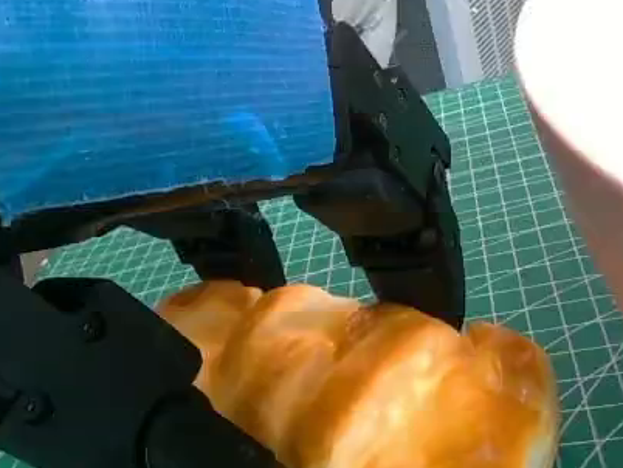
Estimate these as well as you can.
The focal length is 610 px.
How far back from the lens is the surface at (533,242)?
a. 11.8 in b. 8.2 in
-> b
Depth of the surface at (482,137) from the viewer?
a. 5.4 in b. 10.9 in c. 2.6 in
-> b
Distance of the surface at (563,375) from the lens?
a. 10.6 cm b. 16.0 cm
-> b
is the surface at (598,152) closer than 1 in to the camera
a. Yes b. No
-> b
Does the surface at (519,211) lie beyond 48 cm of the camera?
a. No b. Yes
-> a
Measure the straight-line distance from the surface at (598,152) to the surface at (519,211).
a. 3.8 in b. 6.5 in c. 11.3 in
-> b
